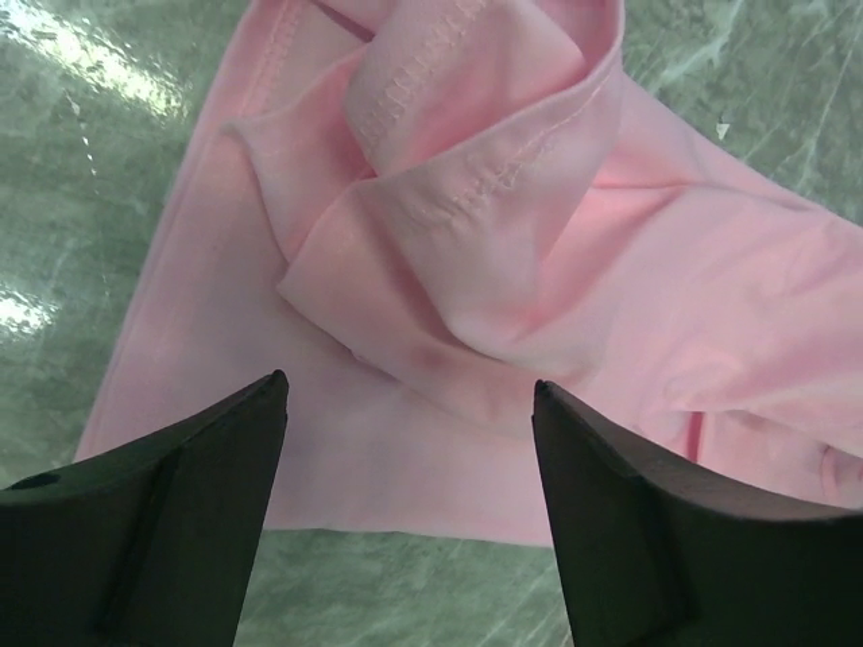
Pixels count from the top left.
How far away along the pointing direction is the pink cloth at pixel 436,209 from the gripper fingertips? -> 0.04 metres
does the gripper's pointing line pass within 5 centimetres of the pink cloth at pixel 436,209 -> Yes
